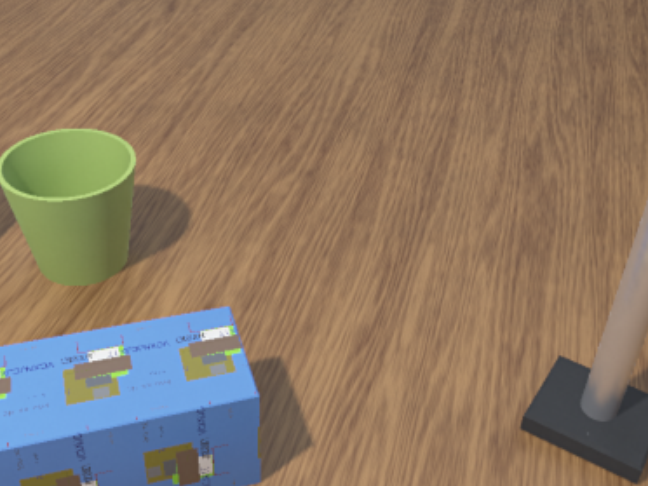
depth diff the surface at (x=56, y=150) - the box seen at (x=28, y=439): 0.192 meters.
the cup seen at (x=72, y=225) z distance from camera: 0.523 meters.
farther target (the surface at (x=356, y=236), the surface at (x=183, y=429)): The surface at (x=356, y=236).
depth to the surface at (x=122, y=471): 0.408 meters.
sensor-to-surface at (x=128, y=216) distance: 0.556 meters.
